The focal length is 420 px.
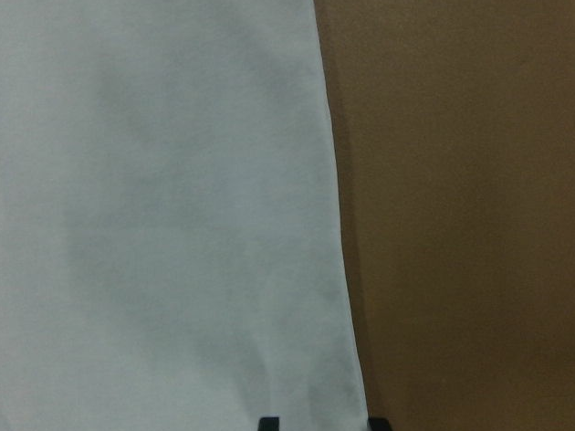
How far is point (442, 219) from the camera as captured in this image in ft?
0.541

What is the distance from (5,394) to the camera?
175 mm

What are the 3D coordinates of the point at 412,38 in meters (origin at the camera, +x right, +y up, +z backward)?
(0.050, 0.071, -0.169)

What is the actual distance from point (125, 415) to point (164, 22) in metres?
0.162

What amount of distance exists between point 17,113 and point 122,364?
11.6 centimetres

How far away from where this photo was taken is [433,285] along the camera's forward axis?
0.539 ft

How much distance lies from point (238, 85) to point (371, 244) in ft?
0.276

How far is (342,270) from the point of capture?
0.166 metres

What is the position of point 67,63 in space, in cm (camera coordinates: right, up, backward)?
(-9.4, 6.5, -17.9)

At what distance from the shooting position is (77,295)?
0.175 metres

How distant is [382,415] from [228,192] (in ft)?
0.349

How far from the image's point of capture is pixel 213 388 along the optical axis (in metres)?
0.168

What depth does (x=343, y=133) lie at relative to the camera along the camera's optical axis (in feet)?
0.556

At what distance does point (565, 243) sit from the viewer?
6.34 inches

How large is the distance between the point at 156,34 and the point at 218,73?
0.032 m

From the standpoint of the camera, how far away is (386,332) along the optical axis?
0.541ft

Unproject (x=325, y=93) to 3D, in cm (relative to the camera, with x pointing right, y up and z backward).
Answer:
(1.5, 4.9, -17.0)

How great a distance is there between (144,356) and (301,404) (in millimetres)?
66
